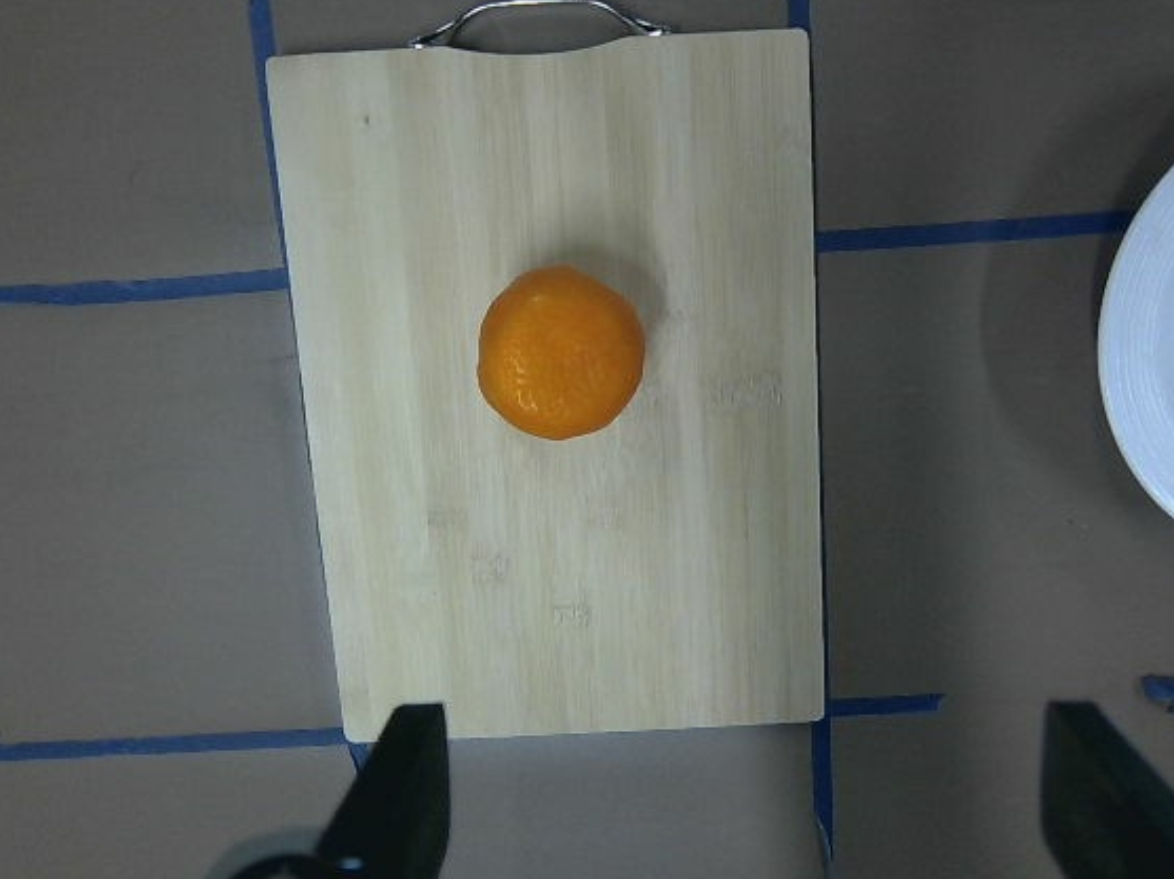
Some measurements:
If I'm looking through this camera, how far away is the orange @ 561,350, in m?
approx. 0.39 meters
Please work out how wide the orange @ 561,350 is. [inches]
approx. 3 inches
